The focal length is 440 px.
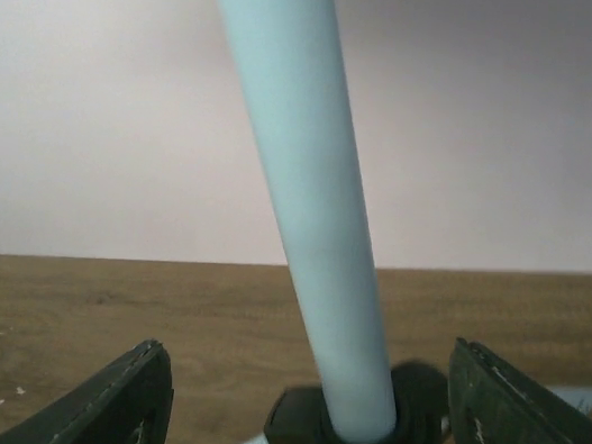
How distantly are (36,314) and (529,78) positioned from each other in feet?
2.19

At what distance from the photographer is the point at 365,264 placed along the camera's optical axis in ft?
0.31

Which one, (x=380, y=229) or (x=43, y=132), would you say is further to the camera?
(x=43, y=132)

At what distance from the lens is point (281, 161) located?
81mm

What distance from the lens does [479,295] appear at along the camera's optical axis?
0.48 m

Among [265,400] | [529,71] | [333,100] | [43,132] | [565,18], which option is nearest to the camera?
[333,100]

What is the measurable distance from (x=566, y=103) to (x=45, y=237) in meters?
0.76

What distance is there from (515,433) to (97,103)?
23.09 inches

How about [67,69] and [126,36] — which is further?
[67,69]

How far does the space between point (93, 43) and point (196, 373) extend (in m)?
0.39

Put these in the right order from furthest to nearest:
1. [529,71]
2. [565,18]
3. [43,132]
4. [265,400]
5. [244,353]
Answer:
[43,132]
[244,353]
[265,400]
[529,71]
[565,18]

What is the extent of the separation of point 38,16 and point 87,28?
0.07 metres

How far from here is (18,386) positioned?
0.50m

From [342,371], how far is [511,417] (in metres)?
0.05

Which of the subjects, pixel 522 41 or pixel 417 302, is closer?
pixel 522 41

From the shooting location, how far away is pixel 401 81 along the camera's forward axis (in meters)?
0.42

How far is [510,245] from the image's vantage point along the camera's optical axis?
0.48 m

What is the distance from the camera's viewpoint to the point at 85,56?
1.687 feet

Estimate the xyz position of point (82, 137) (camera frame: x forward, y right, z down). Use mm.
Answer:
(586, -286, -113)

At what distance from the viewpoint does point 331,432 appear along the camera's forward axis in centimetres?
12.4

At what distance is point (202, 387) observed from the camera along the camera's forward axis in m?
0.45

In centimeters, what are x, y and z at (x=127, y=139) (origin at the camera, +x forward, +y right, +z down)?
(56.4, -21.7, -10.6)

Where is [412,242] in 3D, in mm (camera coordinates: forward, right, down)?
(518, 139, 24)
